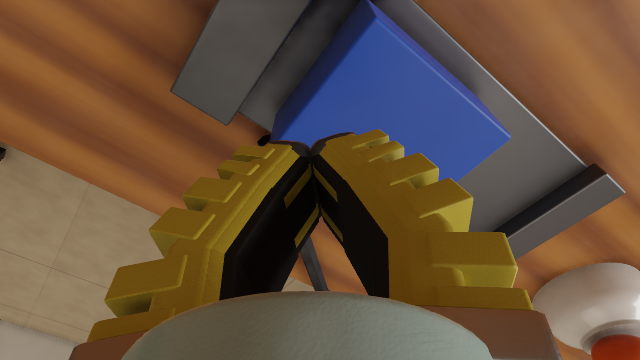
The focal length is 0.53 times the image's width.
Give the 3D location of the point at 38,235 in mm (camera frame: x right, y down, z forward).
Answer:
(-1150, 227, 1424)

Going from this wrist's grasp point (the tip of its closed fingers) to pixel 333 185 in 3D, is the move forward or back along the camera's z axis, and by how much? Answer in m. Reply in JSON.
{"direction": "back", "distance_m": 0.019}

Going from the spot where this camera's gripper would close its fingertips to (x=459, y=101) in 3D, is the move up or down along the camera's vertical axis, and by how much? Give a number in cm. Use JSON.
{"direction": "up", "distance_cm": 4.3}

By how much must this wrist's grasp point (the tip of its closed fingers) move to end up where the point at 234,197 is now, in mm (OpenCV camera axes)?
(-22, 1, -25)

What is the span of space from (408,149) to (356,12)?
0.254ft

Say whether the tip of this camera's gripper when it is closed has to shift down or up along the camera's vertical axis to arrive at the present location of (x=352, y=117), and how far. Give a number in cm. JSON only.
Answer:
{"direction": "up", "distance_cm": 3.6}

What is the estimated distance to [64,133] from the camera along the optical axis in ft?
0.859

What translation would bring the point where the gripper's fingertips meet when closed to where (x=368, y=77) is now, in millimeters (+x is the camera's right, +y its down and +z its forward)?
(25, -53, 48)

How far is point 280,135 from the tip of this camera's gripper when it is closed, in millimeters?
77

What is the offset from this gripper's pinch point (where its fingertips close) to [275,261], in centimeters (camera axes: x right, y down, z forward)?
(-1.1, 1.9, -1.9)

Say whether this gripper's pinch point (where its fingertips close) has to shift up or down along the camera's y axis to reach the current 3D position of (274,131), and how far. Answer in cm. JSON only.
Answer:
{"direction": "up", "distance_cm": 3.2}

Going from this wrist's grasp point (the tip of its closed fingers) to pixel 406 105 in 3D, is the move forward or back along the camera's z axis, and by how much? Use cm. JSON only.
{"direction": "forward", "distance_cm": 5.7}

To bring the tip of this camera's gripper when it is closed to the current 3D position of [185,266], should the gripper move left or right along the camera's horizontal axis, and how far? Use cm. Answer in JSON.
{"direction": "left", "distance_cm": 2.8}

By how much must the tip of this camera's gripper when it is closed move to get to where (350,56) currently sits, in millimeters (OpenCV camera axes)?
(15, -61, 42)

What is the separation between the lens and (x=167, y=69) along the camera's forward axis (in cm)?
23.2

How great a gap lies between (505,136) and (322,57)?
10.8 centimetres

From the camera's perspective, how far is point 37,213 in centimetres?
135.1

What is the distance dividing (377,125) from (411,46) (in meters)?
0.041

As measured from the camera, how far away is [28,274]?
157.4 cm

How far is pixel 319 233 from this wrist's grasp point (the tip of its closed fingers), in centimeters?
21.1
